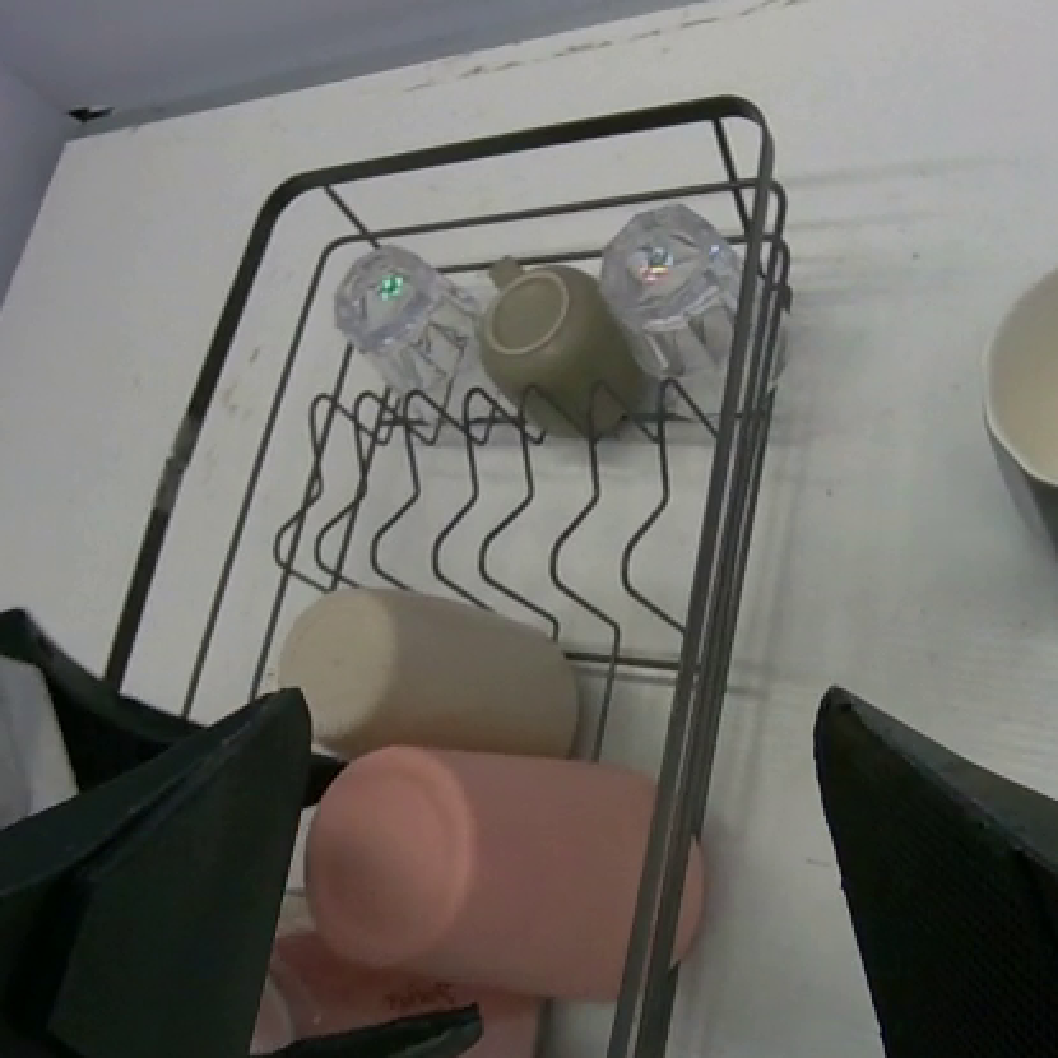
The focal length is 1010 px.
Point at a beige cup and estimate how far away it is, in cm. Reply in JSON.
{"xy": [554, 347], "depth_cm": 40.4}
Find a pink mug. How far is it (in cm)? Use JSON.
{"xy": [317, 995], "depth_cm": 30.0}
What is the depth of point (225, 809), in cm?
11.6
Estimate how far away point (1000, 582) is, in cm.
37.0
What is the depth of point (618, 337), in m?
0.418
